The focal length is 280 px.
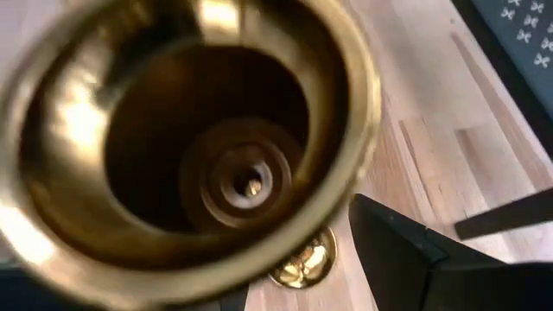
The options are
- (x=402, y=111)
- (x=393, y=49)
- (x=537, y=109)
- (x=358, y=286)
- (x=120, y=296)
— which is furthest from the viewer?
(x=393, y=49)

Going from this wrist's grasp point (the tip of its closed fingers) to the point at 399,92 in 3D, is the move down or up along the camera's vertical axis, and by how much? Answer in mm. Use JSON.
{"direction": "up", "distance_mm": 87}

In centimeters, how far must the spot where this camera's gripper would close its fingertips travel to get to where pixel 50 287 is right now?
8.5

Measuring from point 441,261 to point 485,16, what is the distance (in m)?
0.155

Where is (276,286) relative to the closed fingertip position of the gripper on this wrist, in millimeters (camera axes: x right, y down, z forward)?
(-15, 93, 131)

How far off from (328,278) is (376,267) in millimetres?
171

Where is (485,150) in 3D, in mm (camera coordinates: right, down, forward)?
(192, -6, 262)

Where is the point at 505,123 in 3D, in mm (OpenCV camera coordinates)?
(217, -33, 270)

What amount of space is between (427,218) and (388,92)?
0.133m

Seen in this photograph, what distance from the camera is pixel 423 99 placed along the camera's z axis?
288 mm

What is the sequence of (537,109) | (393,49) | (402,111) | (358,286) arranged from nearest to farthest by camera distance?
(537,109) < (358,286) < (402,111) < (393,49)

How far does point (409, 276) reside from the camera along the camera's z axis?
66 millimetres

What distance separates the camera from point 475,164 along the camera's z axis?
259 millimetres

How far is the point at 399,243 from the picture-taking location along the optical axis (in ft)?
0.228

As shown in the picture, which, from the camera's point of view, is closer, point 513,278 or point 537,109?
point 513,278

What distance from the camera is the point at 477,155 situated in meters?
0.261

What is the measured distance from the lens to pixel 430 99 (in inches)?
11.29

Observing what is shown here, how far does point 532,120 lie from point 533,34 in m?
0.047

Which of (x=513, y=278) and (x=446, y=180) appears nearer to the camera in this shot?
(x=513, y=278)

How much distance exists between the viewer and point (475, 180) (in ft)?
0.831

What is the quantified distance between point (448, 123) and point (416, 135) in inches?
1.38

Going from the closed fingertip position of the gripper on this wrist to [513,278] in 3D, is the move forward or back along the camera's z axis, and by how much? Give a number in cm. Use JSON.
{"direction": "back", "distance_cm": 6.9}

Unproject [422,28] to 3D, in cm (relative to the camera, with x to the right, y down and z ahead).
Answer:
(16.2, -14.9, 32.0)

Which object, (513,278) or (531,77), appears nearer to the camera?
(513,278)

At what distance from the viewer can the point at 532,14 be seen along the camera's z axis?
147 mm

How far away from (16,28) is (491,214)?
0.600 metres

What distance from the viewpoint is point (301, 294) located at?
23.6 centimetres
